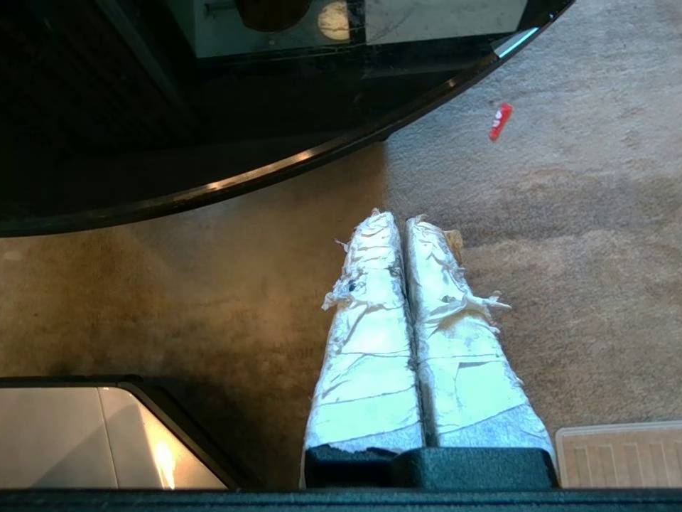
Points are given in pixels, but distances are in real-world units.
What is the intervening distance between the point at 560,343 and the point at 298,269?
1.273 feet

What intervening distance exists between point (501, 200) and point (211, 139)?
534mm

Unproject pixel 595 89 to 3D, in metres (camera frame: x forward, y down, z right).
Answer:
(0.717, -0.269, 0.412)

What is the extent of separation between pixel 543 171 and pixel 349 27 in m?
0.52

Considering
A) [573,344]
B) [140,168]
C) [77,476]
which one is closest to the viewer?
[140,168]

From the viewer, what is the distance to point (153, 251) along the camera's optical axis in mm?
702

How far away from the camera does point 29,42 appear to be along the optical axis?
0.28 meters

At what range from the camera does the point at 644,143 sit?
689mm

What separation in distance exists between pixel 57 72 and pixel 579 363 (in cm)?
65.4

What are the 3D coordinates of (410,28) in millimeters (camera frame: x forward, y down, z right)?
(261, -131, 40)

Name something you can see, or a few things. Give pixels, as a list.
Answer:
- flat ribbed clear lid [665, 451]

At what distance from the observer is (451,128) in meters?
0.72

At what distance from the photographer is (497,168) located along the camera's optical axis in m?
0.69

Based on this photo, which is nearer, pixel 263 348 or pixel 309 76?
pixel 309 76

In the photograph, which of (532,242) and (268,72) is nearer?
(268,72)

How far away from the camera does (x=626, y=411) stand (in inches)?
23.39

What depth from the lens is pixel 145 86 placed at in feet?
0.86

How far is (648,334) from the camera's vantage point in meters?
0.62
